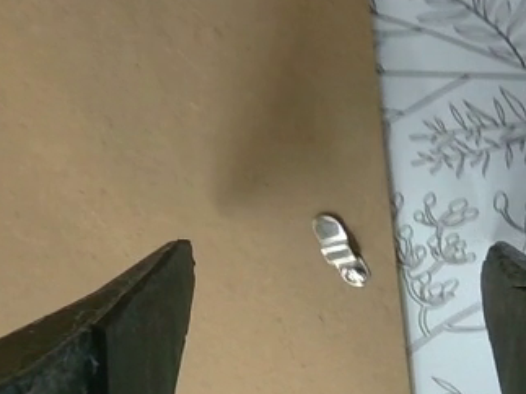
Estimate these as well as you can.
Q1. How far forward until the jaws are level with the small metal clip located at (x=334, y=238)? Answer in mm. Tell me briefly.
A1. 11 mm.

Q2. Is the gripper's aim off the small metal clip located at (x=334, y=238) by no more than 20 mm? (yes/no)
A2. yes

